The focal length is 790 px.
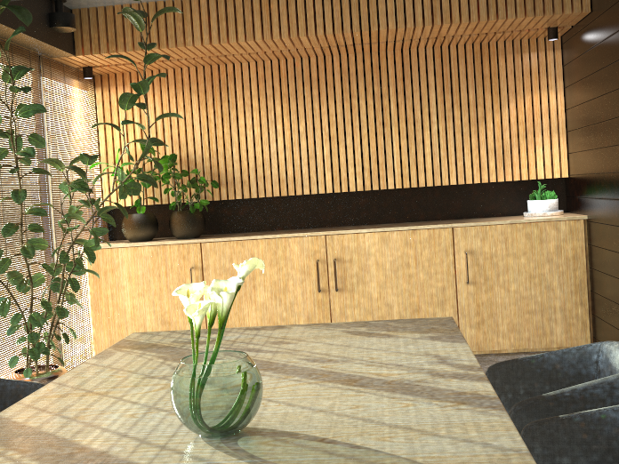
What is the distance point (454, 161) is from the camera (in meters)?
8.11

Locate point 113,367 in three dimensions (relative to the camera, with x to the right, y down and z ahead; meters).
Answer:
(-0.90, 0.62, 3.61)

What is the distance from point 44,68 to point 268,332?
13.7 feet

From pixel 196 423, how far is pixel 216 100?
20.5 feet

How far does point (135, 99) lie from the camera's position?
5.73m

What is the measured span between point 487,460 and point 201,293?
3.28ft

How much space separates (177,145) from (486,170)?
127 inches

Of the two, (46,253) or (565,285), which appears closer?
(46,253)

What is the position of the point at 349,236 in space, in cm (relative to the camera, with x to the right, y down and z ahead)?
(39, 4, 764)

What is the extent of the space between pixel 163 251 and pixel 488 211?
3.40 metres

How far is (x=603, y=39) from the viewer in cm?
654

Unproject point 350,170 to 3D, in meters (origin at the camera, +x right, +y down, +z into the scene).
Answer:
(0.43, -0.64, 8.21)

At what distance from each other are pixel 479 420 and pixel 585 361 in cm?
127

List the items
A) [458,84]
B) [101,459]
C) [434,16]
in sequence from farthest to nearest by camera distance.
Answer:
[458,84]
[434,16]
[101,459]

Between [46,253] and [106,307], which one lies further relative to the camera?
[106,307]

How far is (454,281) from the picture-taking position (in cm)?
758

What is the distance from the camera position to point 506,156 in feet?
26.4

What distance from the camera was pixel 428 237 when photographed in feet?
24.9

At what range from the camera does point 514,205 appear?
828 cm

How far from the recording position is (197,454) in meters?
2.31

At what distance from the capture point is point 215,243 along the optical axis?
7.76 metres

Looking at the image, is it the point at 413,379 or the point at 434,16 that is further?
the point at 434,16

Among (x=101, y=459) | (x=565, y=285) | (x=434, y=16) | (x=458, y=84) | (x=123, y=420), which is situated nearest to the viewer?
(x=101, y=459)
